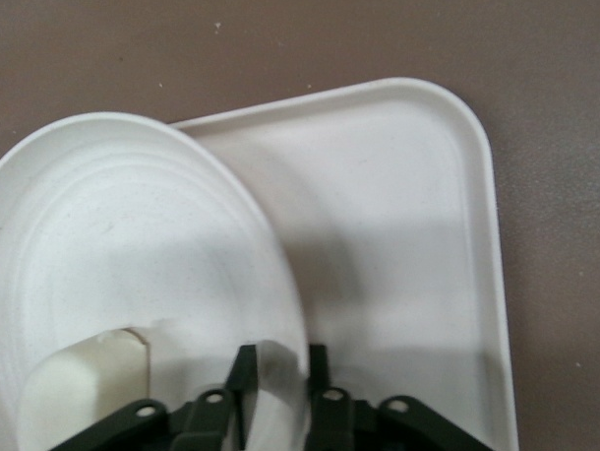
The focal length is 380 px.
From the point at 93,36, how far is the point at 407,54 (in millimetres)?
165

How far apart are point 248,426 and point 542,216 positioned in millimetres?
130

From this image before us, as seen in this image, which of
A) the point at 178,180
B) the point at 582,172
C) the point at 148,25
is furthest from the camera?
the point at 148,25

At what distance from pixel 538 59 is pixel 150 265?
0.174 meters

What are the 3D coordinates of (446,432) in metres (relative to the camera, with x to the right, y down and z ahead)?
(0.038, 0.054, 0.097)

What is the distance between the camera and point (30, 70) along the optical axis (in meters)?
0.219

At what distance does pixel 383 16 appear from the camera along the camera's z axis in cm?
15.3

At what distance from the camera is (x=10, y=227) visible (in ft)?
0.602

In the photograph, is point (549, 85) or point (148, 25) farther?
point (148, 25)

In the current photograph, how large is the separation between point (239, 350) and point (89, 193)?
0.321 feet

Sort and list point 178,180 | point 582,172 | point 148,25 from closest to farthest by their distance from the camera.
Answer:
point 582,172, point 178,180, point 148,25

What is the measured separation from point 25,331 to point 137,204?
94 millimetres

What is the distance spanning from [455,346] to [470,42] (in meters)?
0.114

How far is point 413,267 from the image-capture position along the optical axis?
14.4 centimetres

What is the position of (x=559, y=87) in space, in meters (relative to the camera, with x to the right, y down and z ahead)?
(0.092, -0.049, 0.132)

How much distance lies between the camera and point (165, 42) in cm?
18.8

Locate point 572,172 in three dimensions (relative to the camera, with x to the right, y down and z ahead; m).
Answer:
(0.096, -0.018, 0.131)

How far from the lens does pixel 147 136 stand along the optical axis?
15.4 centimetres

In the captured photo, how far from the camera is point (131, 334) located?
0.566 ft

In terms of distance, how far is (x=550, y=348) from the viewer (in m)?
0.133

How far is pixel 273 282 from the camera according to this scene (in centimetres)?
15.0

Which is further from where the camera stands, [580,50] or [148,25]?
[148,25]

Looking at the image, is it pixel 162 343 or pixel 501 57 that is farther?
pixel 162 343
